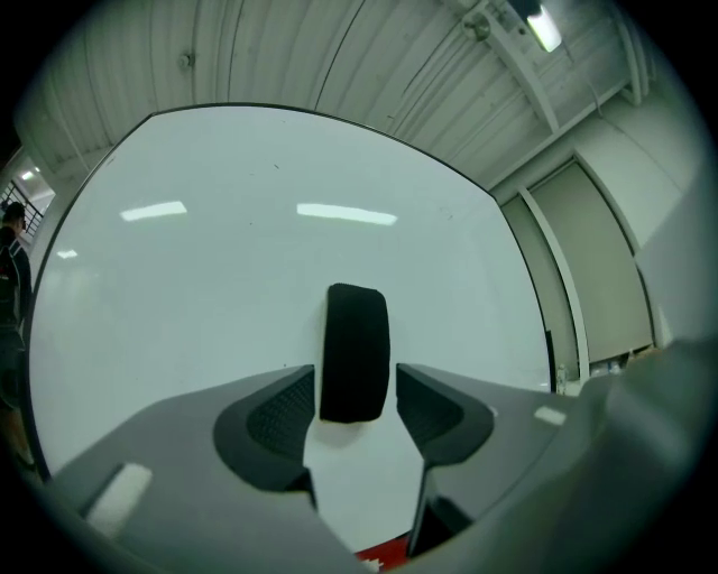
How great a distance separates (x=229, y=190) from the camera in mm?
142

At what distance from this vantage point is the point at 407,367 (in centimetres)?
8.9

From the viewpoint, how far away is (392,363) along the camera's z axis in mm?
156

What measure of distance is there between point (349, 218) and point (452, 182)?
356mm

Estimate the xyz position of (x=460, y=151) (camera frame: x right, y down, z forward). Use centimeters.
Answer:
(96.1, -127.8, 121.2)

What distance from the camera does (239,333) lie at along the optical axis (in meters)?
0.113

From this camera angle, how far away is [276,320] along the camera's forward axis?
12.9cm

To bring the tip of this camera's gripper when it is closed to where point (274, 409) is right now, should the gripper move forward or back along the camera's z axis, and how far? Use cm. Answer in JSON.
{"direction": "back", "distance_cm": 5.6}

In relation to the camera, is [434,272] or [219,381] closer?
[219,381]

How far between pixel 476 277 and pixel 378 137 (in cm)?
35.4

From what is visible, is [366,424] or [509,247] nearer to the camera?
[366,424]

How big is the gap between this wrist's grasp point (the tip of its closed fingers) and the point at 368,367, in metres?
0.013

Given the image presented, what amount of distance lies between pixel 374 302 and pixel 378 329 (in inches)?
0.90

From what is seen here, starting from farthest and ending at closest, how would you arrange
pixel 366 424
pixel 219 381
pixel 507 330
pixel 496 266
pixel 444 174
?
pixel 444 174, pixel 496 266, pixel 507 330, pixel 366 424, pixel 219 381

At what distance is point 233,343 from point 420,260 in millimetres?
222

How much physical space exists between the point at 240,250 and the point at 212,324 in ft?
0.222

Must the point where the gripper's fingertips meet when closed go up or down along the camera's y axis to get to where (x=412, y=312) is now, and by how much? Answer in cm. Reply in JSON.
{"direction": "up", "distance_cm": 2.4}

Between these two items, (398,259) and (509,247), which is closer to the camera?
(398,259)

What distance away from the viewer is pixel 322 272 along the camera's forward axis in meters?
0.159

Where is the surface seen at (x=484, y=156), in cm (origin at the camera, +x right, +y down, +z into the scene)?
(124.5, -129.9, 120.9)

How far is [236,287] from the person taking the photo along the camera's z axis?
0.401 feet

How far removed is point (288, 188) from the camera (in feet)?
0.571

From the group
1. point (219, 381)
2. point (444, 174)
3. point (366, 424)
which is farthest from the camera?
point (444, 174)

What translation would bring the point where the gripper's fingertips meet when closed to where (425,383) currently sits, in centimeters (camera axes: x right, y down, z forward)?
(2.0, -1.2, -4.7)

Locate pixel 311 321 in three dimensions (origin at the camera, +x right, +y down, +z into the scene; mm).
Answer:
(-41, 30, 141)

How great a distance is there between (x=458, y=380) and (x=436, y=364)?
0.135m

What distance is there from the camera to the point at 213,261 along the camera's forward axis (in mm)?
119
